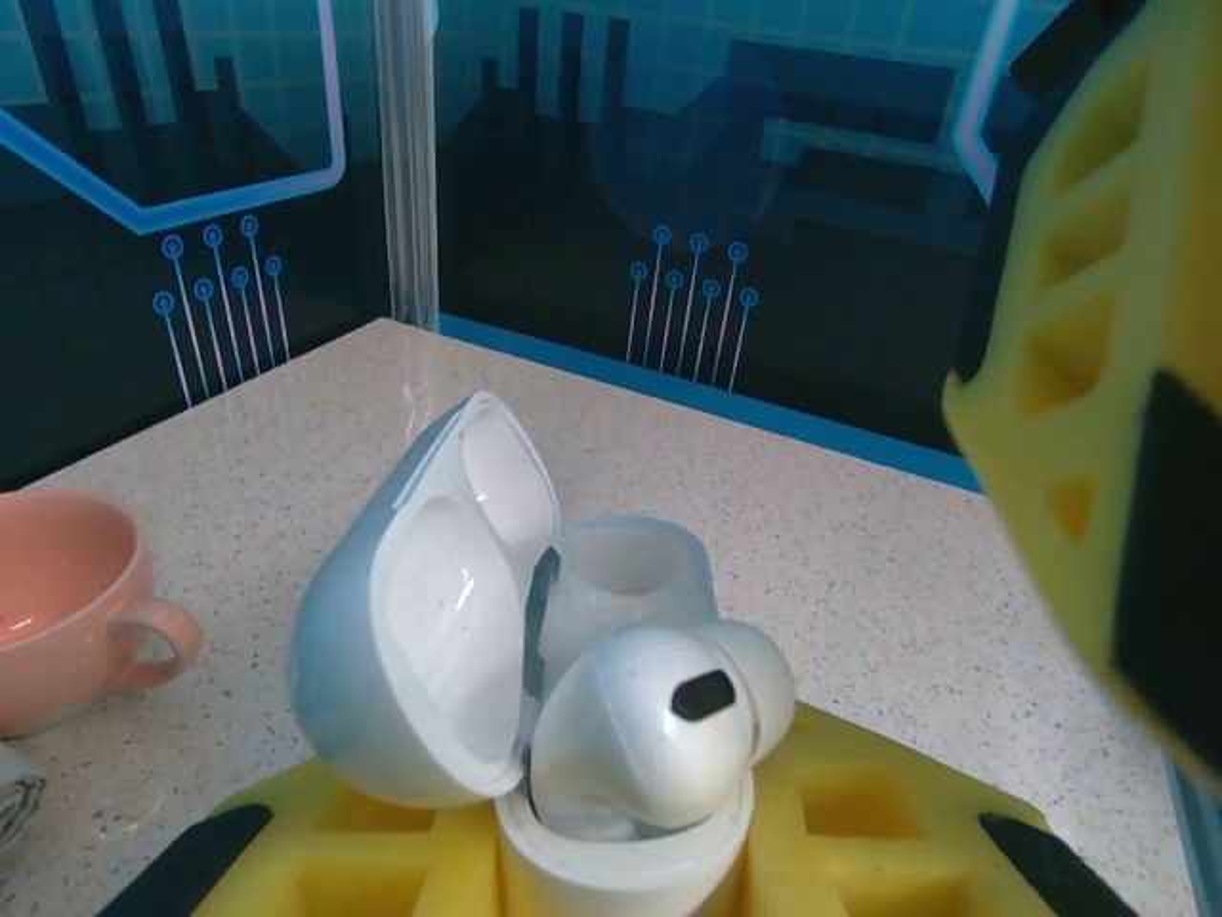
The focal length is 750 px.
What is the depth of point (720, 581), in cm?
48.3
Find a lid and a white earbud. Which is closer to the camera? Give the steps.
Lid: pixel (472, 526), depth ≈ 7.2 cm
White earbud: pixel (655, 725), depth ≈ 5.2 cm
Compare the depths: 5.2 < 7.2
Closer to the camera: white earbud
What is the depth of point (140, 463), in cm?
53.3
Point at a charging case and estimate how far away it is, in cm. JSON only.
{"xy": [455, 600], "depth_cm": 6.2}
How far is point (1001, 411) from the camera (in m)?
0.065
